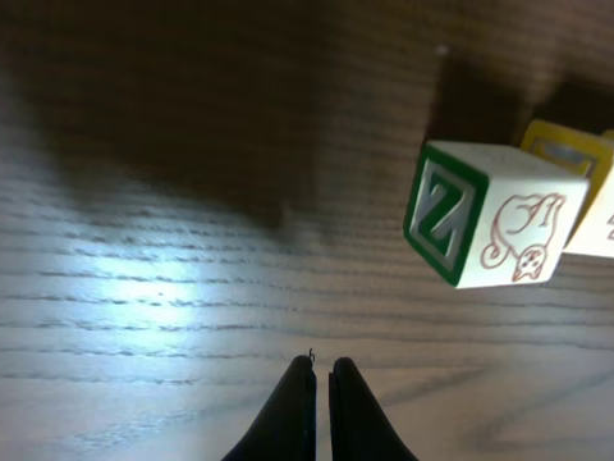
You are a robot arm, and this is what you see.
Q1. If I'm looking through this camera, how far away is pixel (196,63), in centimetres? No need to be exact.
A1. 9 cm

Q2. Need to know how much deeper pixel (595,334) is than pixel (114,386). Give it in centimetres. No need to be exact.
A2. 6 cm

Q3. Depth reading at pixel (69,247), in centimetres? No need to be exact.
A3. 10 cm

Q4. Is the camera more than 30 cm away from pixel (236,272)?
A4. no

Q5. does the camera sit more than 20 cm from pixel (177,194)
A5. no

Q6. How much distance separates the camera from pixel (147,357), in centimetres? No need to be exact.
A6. 12 cm

